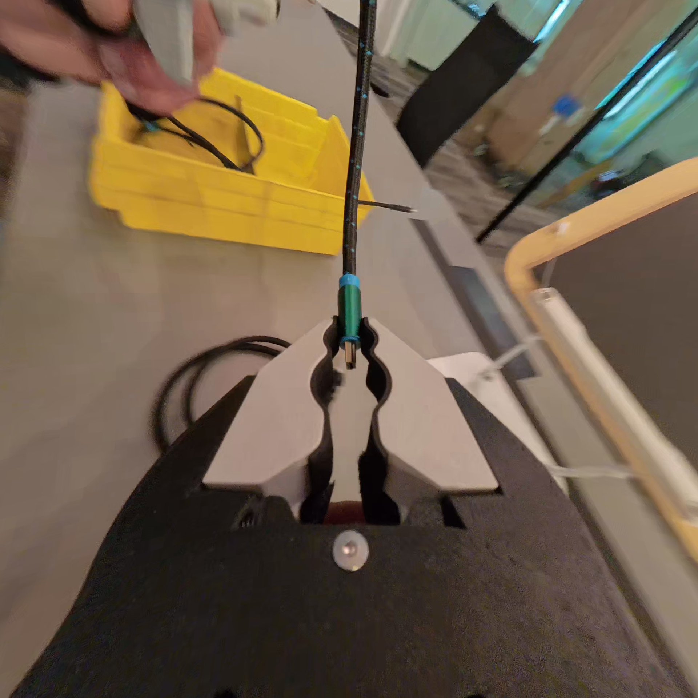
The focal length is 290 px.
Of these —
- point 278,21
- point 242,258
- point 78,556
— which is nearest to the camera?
point 78,556

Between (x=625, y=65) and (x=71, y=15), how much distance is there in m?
4.25

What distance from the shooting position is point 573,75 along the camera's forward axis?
2625mm

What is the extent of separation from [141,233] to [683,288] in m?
0.54

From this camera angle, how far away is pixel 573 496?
1.343 feet

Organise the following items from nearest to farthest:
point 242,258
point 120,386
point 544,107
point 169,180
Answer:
point 120,386 → point 169,180 → point 242,258 → point 544,107

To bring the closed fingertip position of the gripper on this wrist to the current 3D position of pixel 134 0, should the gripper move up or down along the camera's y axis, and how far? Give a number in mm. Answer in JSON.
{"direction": "up", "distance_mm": 124}

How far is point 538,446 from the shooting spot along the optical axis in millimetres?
424

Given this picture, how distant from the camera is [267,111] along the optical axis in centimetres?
42.8

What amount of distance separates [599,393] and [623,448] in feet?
0.16

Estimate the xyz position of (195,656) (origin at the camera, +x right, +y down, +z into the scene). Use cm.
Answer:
(-2.0, 4.1, 3.9)

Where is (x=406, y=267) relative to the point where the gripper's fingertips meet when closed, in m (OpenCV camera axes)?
(0.102, -0.132, 0.373)

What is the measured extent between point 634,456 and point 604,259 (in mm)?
180

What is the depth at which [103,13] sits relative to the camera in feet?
0.38

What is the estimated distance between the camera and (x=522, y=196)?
5.273ft

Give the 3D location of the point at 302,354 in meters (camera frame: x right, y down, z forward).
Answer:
(-0.017, 0.002, 0.105)

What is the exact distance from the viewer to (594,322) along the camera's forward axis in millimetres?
269

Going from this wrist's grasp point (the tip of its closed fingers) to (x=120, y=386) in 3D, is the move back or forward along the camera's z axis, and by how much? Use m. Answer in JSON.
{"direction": "forward", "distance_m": 0.099}

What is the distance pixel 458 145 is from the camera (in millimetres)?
3452

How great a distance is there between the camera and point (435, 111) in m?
1.04

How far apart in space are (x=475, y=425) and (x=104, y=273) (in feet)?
1.20

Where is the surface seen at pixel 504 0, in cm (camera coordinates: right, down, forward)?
(213.6, -478.8, 402.4)

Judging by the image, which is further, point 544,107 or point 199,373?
point 544,107

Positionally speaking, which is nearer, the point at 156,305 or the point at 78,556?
the point at 78,556

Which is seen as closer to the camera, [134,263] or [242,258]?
[134,263]

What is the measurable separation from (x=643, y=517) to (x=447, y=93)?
1295 mm

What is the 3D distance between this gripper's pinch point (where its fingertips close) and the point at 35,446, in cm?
25.0
